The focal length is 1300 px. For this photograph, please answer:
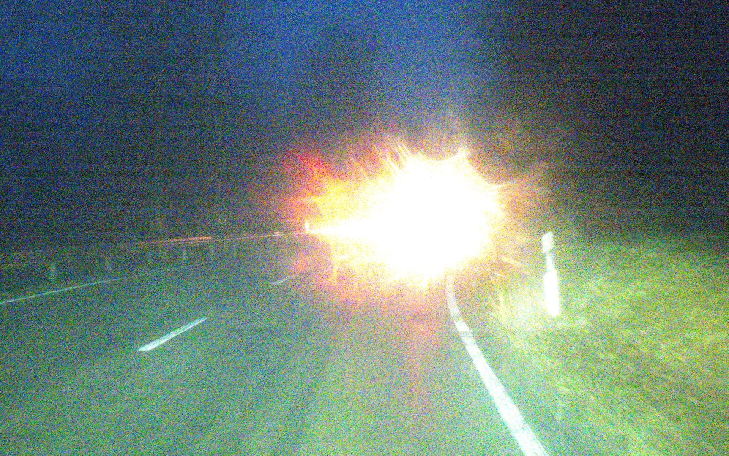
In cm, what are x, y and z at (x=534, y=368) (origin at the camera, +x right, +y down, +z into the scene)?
(153, 128, 1156)

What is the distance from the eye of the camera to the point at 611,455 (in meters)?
7.66

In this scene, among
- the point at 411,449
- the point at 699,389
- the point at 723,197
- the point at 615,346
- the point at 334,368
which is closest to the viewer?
the point at 411,449

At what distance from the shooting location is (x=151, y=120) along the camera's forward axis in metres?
46.6

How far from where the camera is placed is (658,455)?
7.38m

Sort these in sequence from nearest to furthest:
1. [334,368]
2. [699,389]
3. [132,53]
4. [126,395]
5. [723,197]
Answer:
1. [699,389]
2. [126,395]
3. [334,368]
4. [723,197]
5. [132,53]

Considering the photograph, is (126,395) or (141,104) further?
(141,104)

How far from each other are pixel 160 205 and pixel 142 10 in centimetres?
689

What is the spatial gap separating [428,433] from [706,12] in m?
19.3

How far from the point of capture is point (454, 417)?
31.3ft

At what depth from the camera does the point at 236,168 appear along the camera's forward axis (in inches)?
2378

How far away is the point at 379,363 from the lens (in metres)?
13.0

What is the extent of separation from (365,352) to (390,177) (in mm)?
17723

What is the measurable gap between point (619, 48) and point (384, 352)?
2259cm

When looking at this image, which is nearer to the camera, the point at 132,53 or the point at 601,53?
the point at 601,53

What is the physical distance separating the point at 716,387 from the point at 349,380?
3.47 meters

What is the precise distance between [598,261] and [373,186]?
11.3 metres

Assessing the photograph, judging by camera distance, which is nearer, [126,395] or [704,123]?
[126,395]

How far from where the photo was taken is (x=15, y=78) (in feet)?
92.7

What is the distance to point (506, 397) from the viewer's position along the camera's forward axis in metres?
10.7

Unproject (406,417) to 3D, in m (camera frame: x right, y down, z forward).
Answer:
(0.32, 1.41, 9.49)

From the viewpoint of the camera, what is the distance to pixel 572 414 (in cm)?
926

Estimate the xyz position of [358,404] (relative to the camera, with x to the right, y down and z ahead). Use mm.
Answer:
(-27, 1416, 10233)
